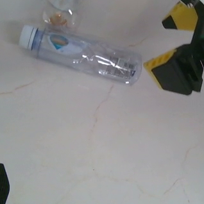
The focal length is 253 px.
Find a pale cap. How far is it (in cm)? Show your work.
Position in the image: (26, 36)
Edge pixels: (24, 47), (30, 26)
Apparent size = √((30 − 24)² + (47 − 26)²) = 22 px
Physical size ≈ 3.0 cm
Distance = focal length × physical size ÷ apparent size = 253 × 3.0 ÷ 22 = 34.5 cm
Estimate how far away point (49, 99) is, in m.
0.363
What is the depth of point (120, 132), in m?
0.386
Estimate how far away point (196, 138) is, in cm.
44.0
